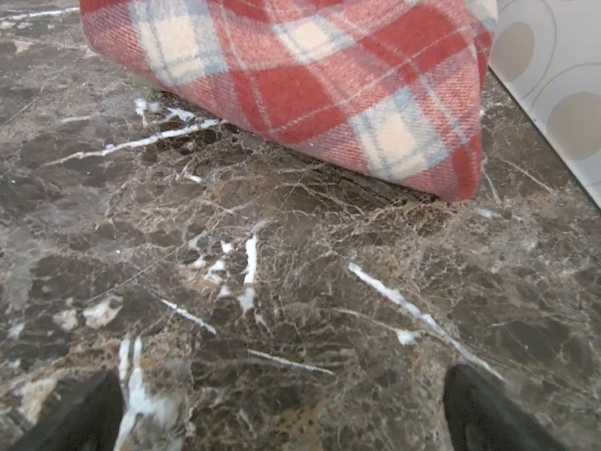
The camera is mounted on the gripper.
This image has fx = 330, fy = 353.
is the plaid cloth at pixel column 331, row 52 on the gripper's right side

yes

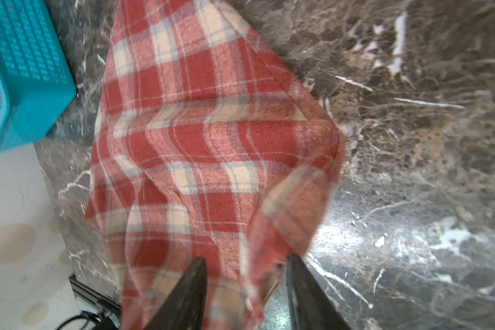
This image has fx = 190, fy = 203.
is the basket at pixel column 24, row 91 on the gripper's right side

no

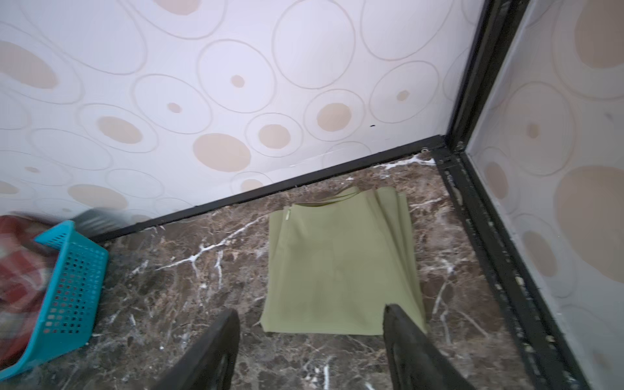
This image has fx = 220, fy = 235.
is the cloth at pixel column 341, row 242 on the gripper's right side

yes

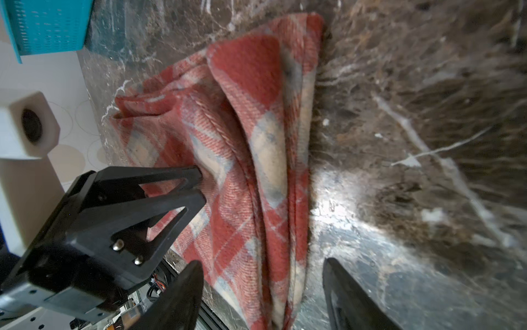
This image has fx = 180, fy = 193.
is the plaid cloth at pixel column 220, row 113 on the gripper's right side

no

